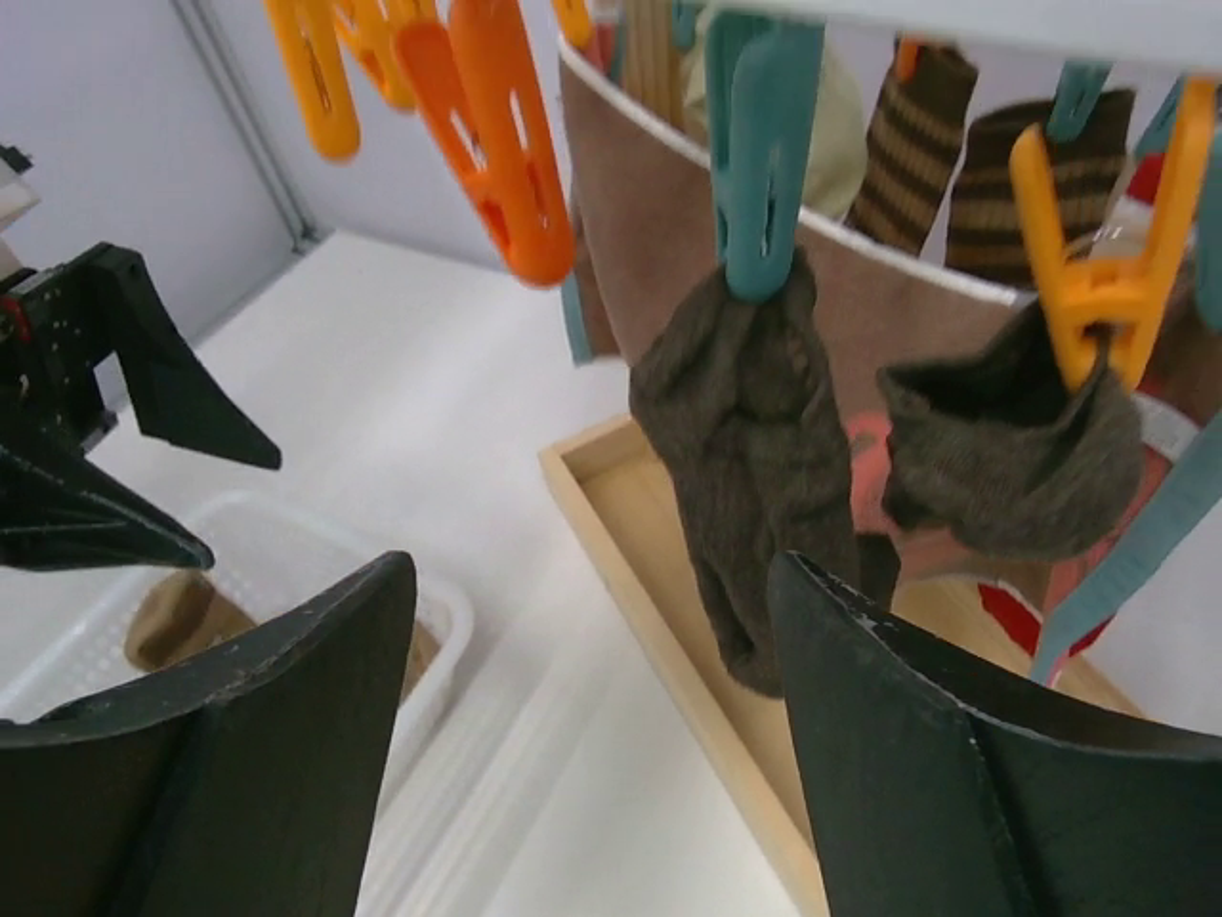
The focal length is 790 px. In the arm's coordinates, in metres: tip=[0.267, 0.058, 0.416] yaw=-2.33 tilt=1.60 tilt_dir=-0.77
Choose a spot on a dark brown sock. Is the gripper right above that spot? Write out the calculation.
Dark brown sock: pixel (1096, 161)
Spot straight below the gripper: (669, 903)
Gap right in the picture: about 0.192 m
Gap up in the picture: about 0.193 m
Picture right, in the arm's axes = (cos(yaw), sin(yaw)) = (cos(-2.33), sin(-2.33)) = (-0.688, -0.725)
Picture up, in the arm's axes = (-sin(yaw), cos(yaw)) = (0.725, -0.688)
Move = gap right * picture right + gap up * picture up = 0.192 * (-0.688, -0.725) + 0.193 * (0.725, -0.688) = (0.008, -0.272) m
Goal = tip + move = (0.267, 0.058) + (0.008, -0.272) = (0.275, -0.214) m
Distance to move = sqrt(0.008^2 + (-0.272)^2) = 0.272 m
Lined up (within 0.02 m)? 0.272 >= 0.02, so no
